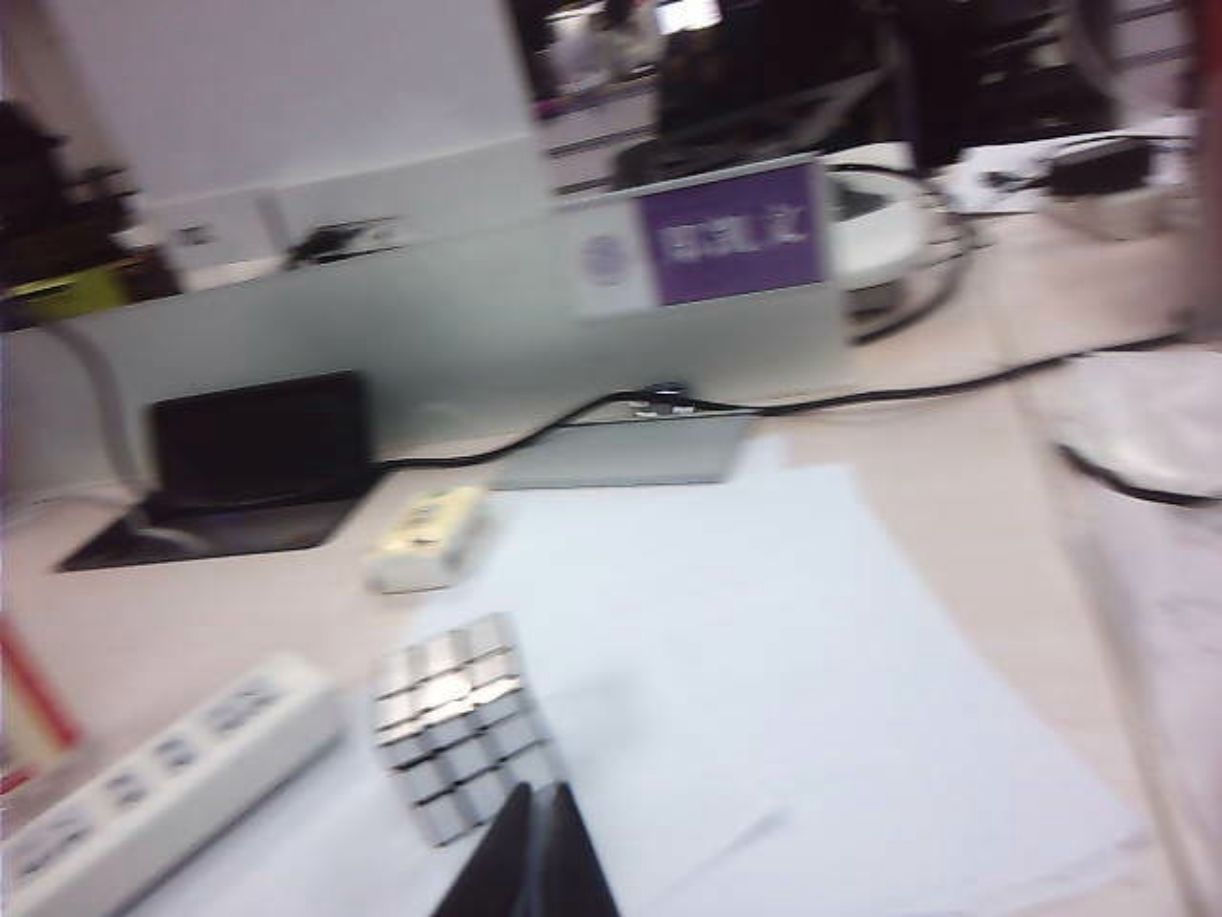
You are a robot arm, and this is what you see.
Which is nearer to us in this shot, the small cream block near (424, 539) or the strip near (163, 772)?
the strip
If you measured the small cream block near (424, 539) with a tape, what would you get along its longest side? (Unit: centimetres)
approx. 8.6cm
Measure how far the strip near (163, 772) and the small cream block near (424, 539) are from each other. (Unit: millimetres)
approx. 190mm
